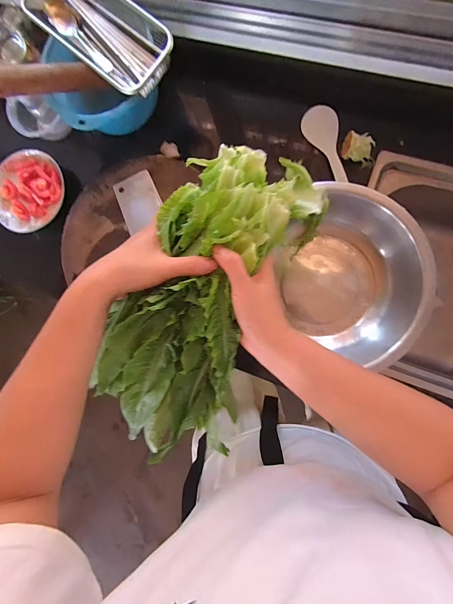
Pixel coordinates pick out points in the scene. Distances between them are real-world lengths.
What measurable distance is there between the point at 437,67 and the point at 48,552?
79.0cm

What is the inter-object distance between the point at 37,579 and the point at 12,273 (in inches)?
72.19

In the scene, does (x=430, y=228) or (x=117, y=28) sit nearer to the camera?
(x=117, y=28)

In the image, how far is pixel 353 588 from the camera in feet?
0.652

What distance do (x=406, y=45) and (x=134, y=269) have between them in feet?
1.871

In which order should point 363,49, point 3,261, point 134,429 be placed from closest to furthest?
point 134,429, point 363,49, point 3,261

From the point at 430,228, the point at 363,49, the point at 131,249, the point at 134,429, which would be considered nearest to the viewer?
the point at 131,249

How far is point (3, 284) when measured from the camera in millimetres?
1677

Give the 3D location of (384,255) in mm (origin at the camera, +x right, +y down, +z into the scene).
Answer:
(273, -81, 528)

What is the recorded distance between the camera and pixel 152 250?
0.332 meters

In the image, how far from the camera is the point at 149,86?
521mm

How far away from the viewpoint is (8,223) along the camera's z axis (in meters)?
0.681

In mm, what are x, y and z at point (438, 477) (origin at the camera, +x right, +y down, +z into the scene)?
(191, 158, 275)

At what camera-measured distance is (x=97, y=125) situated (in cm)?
57.2

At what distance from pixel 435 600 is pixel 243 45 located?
30.24 inches

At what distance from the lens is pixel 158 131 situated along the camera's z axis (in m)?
0.723

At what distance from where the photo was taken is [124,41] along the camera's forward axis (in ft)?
1.749

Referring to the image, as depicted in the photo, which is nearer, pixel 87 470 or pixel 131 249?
pixel 131 249

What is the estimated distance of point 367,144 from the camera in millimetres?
553

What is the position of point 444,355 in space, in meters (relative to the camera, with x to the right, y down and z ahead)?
(0.552, 0.135, 0.776)

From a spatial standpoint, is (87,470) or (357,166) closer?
(357,166)

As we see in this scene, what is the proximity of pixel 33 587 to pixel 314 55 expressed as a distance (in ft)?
2.590

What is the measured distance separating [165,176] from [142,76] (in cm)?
16.1
